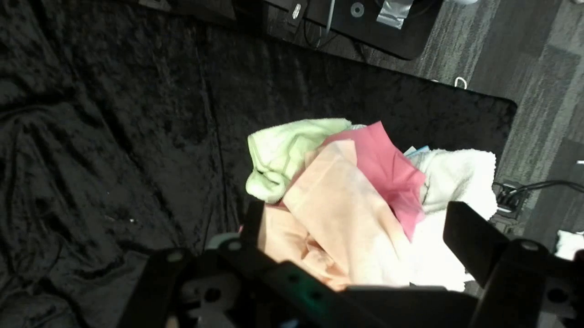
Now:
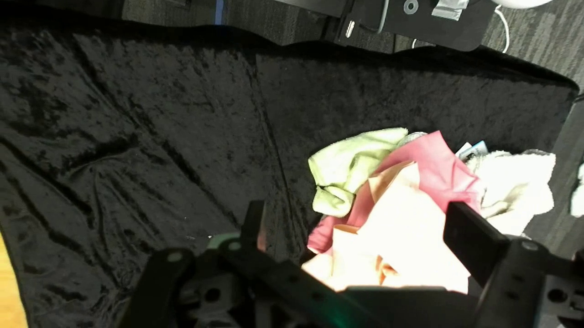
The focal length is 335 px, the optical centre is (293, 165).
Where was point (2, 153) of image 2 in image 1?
out of view
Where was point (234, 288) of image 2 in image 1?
on the gripper
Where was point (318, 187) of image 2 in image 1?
[255, 170]
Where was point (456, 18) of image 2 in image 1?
[399, 27]
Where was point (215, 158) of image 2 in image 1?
[151, 127]
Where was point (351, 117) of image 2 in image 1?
[295, 102]
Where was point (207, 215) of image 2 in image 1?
[133, 192]
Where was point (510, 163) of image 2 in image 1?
[451, 160]
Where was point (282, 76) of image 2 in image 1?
[230, 51]
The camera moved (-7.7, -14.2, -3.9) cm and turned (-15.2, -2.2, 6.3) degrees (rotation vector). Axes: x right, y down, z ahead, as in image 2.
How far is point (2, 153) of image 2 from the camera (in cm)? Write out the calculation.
In image 1: out of view, so can't triangulate
Depth ≈ 45.4 cm
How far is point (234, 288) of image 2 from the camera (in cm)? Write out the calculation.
In image 1: it moves with the camera, so can't triangulate
Depth ≈ 11.0 cm
